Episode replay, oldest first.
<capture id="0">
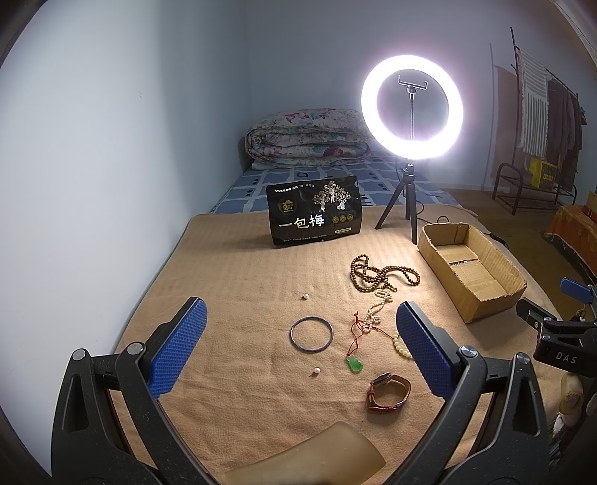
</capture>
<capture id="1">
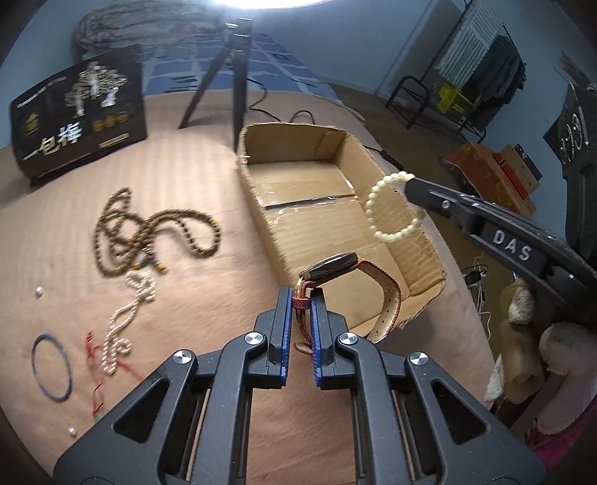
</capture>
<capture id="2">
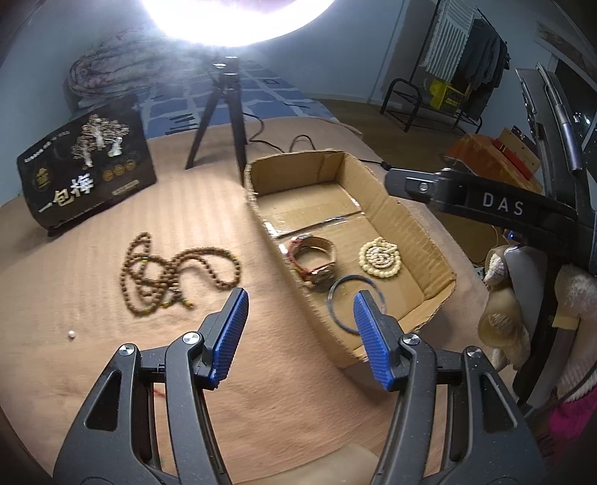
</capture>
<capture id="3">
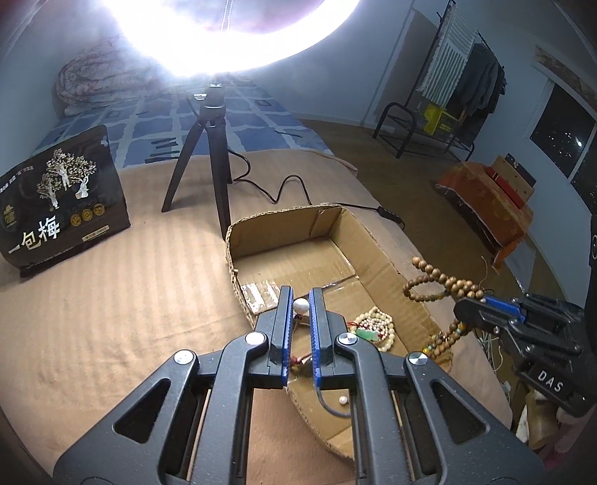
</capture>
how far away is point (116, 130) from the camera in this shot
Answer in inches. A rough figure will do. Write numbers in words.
Eighteen inches
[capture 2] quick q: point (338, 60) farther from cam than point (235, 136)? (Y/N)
Y
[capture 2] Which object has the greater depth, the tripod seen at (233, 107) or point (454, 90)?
Point (454, 90)
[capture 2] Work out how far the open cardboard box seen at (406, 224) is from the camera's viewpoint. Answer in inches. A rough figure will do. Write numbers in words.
Eleven inches
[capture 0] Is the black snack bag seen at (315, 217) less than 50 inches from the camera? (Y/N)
Y
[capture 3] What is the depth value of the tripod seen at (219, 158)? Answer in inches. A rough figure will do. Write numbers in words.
Ten inches
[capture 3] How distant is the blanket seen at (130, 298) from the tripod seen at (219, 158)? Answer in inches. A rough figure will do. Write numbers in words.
Eight inches
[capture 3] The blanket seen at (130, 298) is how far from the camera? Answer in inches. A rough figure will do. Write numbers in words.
Eight inches
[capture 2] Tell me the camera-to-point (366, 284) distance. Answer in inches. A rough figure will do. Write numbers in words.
Ten inches
